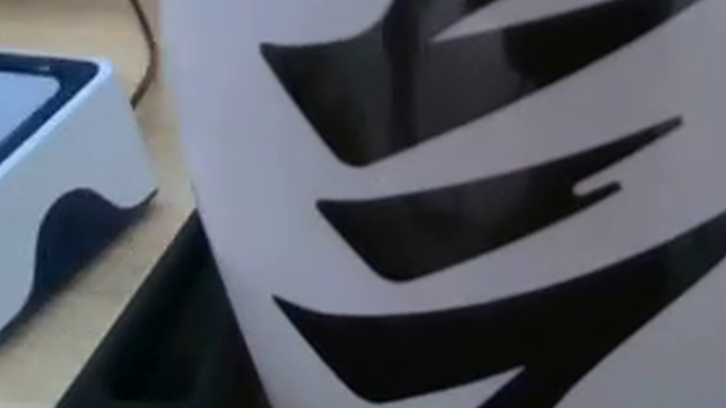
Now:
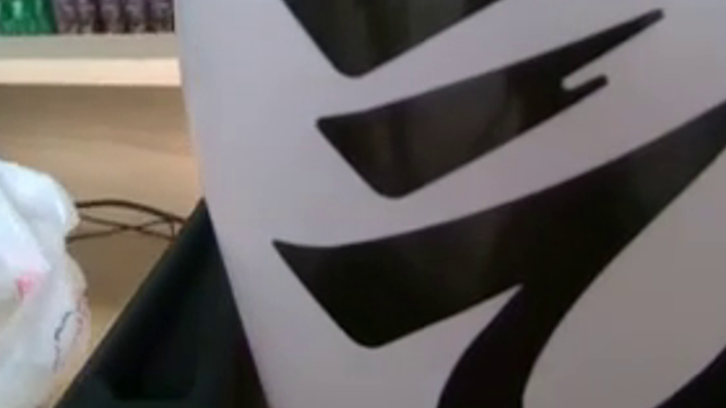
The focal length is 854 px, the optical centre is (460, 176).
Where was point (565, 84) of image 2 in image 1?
moved
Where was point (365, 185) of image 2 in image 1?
moved
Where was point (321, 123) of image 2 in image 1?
moved
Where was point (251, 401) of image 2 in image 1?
on the gripper
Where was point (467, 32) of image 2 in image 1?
moved
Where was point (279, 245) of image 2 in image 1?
on the gripper
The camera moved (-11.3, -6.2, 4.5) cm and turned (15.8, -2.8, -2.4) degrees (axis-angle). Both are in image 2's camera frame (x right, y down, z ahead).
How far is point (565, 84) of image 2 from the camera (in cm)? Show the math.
Same point in image 1: it moved, so can't triangulate
Depth by eye: about 6.1 cm
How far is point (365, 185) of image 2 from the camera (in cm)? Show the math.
Same point in image 1: it moved, so can't triangulate
Depth by eye: about 6.6 cm
